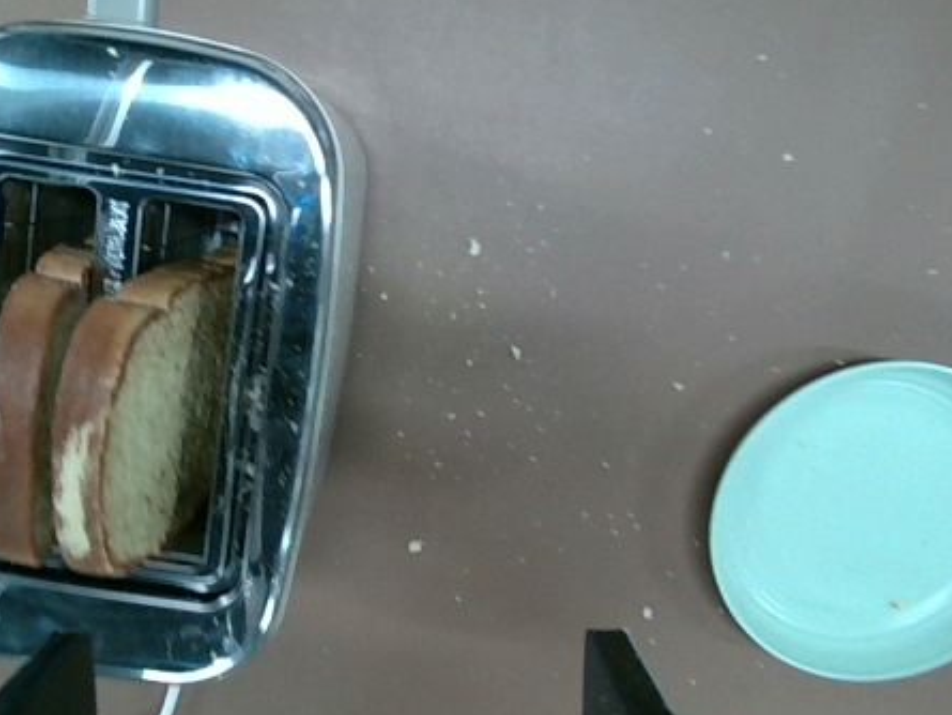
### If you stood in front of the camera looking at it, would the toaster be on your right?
yes

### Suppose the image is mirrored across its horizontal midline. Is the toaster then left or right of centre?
left

